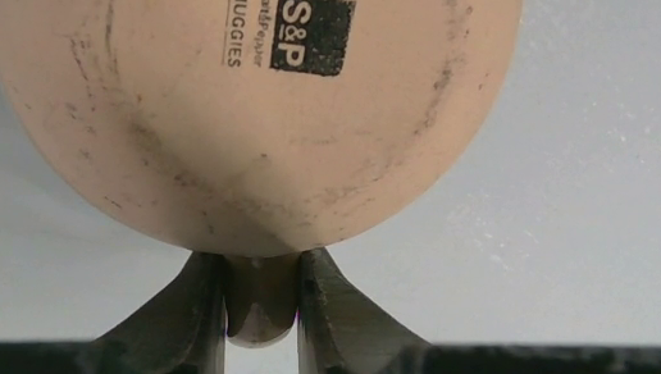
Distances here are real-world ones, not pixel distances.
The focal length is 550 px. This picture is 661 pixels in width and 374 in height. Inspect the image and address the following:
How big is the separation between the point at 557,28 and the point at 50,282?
18.6 centimetres

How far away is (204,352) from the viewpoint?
7.1 centimetres

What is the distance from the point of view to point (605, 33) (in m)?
0.19

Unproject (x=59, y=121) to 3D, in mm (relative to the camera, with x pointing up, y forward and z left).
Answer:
(11, 84, 44)

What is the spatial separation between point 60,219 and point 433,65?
0.443 ft

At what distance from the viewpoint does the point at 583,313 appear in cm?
24.8

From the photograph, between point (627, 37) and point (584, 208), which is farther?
point (584, 208)

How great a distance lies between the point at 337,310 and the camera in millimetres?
92

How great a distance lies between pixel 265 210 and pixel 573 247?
0.18 metres

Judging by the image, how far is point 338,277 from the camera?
0.359 ft

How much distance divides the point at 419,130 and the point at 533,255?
0.16 metres

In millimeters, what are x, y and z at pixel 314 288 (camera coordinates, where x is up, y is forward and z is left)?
(-19, 103, 3)

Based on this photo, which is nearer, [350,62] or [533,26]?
[350,62]

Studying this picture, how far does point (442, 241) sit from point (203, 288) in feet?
0.42

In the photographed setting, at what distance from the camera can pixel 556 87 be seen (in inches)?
7.62

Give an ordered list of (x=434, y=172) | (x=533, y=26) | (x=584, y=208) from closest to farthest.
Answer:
(x=434, y=172) < (x=533, y=26) < (x=584, y=208)

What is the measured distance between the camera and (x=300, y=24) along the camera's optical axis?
0.249 ft

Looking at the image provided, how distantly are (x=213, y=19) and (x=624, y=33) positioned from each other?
6.49 inches

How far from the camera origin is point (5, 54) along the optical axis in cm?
8.2

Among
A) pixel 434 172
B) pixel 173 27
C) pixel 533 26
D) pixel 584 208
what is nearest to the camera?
pixel 173 27

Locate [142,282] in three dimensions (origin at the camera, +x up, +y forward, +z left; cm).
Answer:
(-3.3, 18.6, 6.5)

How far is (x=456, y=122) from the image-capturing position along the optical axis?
0.09 meters
